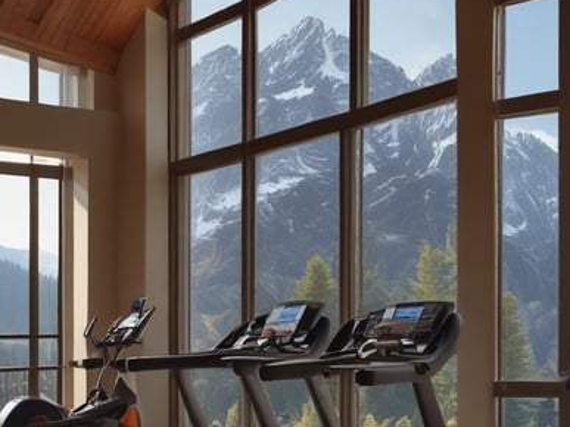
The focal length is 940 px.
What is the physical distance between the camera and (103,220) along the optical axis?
868 centimetres

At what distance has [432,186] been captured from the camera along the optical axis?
646 cm

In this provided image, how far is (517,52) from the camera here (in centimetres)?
596

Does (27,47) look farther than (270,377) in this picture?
Yes

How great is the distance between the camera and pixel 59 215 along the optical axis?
28.8ft

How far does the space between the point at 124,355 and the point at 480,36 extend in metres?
4.19

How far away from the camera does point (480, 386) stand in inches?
229

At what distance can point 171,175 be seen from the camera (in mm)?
8672

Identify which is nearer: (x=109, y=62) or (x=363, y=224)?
(x=363, y=224)

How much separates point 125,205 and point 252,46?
193cm

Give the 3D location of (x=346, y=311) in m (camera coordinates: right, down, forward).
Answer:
(0.45, 0.71, 6.85)

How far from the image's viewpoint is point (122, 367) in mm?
6278

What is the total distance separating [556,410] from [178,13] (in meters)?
5.16

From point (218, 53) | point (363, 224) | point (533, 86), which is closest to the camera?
point (533, 86)

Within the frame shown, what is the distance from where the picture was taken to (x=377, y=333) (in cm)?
517

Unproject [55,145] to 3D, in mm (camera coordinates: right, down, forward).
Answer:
(-2052, -614, 8308)

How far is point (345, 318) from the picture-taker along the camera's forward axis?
686 centimetres

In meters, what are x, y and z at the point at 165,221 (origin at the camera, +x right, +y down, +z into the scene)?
(-1.10, 0.07, 8.61)

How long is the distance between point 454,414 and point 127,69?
4.59 meters

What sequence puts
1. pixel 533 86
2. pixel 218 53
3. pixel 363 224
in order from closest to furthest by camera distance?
pixel 533 86, pixel 363 224, pixel 218 53

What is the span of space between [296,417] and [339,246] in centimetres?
137

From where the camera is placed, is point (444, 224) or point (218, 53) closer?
point (444, 224)

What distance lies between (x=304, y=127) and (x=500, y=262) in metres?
2.10
